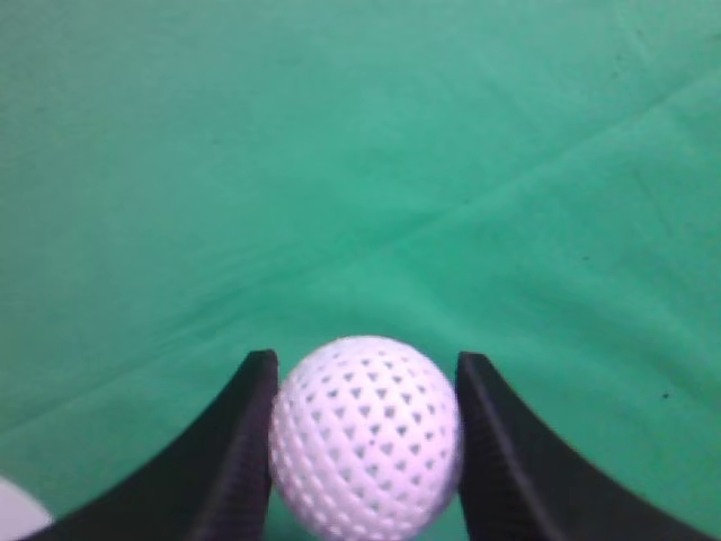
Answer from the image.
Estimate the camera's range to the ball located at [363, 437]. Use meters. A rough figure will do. 0.09
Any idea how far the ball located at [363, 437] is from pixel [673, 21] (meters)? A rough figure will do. 0.19
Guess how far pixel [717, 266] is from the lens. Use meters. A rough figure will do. 0.21
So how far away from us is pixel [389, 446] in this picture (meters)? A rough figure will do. 0.09
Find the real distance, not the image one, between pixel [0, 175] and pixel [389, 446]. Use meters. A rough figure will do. 0.20
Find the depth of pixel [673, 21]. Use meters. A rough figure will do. 0.20
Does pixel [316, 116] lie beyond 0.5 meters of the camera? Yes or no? no
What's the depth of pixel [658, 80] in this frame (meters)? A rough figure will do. 0.20
